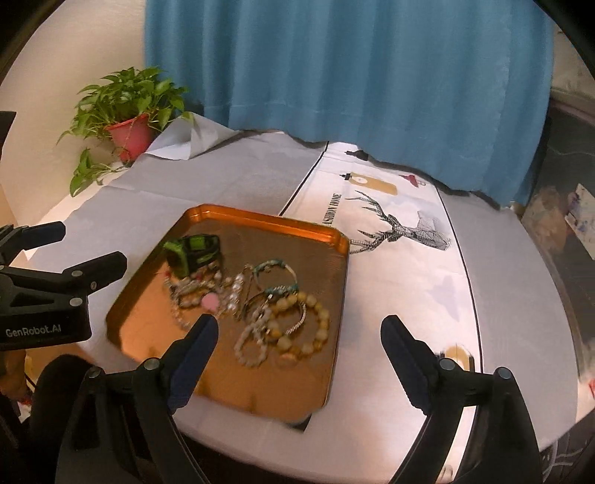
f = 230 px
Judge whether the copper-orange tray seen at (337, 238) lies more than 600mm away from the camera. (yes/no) No.
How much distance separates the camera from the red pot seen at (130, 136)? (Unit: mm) 439mm.
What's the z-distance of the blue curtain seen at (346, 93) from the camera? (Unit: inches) 19.5in.
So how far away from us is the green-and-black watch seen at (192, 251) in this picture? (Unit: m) 0.248m.
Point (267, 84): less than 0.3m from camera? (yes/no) No.
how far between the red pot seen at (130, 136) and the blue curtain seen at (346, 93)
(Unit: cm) 59.6cm.
